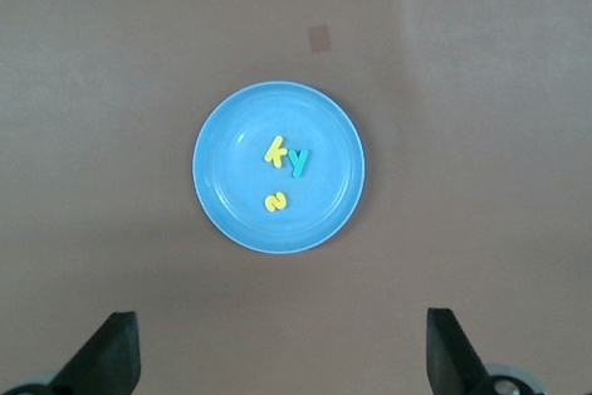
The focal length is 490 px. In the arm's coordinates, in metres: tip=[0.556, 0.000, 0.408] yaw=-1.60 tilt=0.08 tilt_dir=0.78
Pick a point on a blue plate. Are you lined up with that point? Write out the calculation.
Blue plate: pixel (225, 181)
Spot straight below the gripper: (327, 175)
Gap right in the picture ≈ -0.120 m
Gap up in the picture ≈ -0.006 m
Picture right, in the arm's axes = (cos(yaw), sin(yaw)) = (cos(-1.60), sin(-1.60)) = (-0.029, -1.000)
Picture up, in the arm's axes = (-sin(yaw), cos(yaw)) = (1.000, -0.029)
Move = gap right × picture right + gap up × picture up = -0.120 × (-0.029, -1.000) + (-0.006) × (1.000, -0.029) = (-0.003, 0.120) m
Target = tip + move = (0.556, 0.000) + (-0.003, 0.120) = (0.553, 0.120) m
Length of the move = √((-0.003)² + 0.120²) = 0.120 m
Lined up (within 0.02 m)? 0.120 ≥ 0.02, so no
